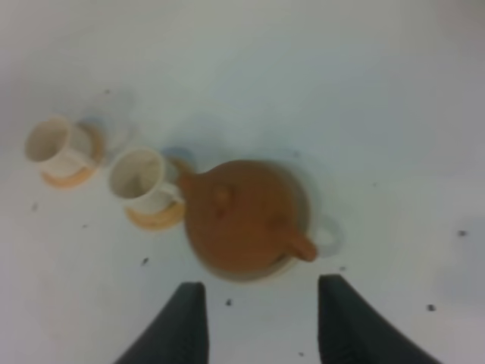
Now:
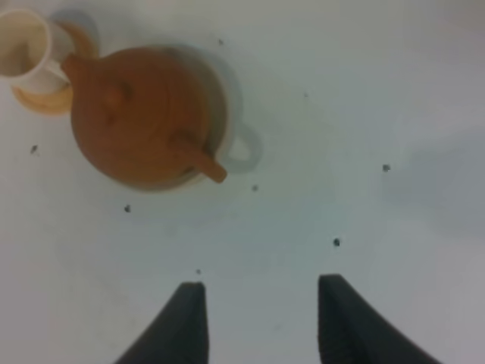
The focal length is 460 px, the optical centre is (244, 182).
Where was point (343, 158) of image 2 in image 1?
[420, 232]
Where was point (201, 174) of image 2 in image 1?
[293, 258]
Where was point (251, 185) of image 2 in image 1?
[338, 267]
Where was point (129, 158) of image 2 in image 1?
[236, 244]
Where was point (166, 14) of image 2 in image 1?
[247, 140]
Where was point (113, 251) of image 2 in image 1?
[220, 343]
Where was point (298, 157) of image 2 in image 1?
[378, 236]
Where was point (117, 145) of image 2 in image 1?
[227, 234]
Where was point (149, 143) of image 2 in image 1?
[253, 229]
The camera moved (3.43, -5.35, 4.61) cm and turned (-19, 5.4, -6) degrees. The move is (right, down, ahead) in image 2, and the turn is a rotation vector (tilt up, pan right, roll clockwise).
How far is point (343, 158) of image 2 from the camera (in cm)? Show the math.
In image 1: (420, 232)
Lens distortion: small
With the camera's turn undone = (420, 232) rotated by (19, -5.4, 6) degrees = (376, 94)
Parallax in y = 94 − 158 = -64 px
Pixels from centre = 94 − 182 = -88 px
Depth = (focal length × move down − pixels from centre × move ahead) / parallax = (460 × (-5.35) − (-88) × 4.61) / (-64) = (-2461 − (-405.68)) / (-64) = -2055.32 / (-64) = 32.1 cm
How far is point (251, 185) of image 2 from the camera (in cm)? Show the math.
In image 1: (338, 267)
Lens distortion: small
With the camera's turn undone = (338, 267) rotated by (19, -5.4, 6) degrees = (291, 120)
Parallax in y = 120 − 185 = -65 px
Pixels from centre = 120 − 182 = -62 px
Depth = (focal length × move down − pixels from centre × move ahead) / parallax = (460 × (-5.35) − (-62) × 4.61) / (-65) = (-2461 − (-285.82)) / (-65) = -2175.18 / (-65) = 33.5 cm
